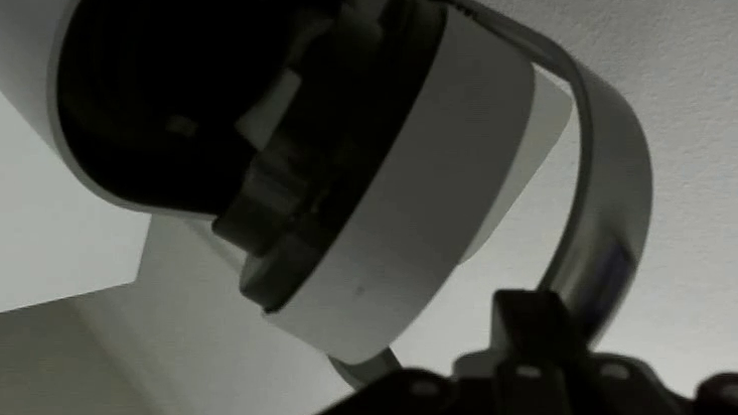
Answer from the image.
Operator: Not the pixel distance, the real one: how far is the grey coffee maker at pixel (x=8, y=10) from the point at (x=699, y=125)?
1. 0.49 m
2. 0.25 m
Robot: 1
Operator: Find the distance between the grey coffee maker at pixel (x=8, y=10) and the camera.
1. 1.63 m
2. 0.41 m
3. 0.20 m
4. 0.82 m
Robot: 3
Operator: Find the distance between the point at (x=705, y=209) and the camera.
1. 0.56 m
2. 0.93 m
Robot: 1
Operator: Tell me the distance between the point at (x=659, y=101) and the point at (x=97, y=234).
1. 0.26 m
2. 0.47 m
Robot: 2
